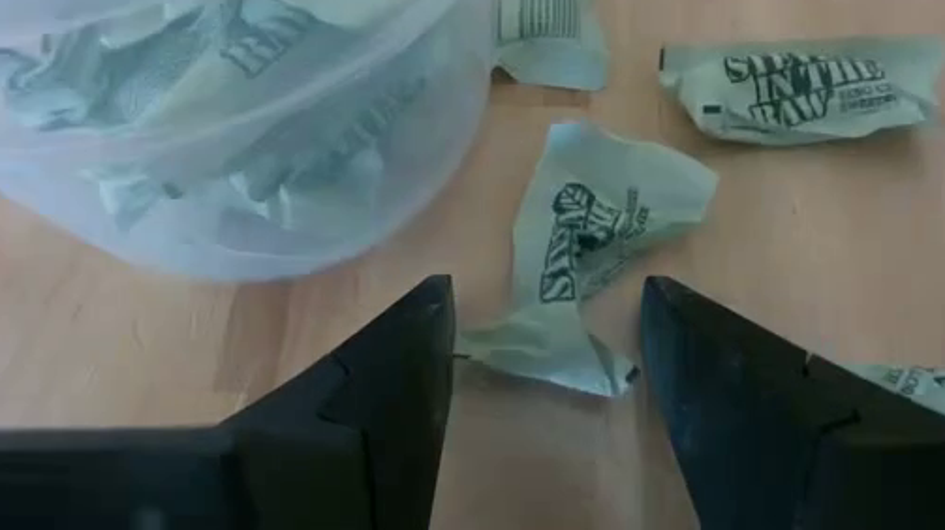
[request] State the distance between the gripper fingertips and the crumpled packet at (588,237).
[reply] 1.4 centimeters
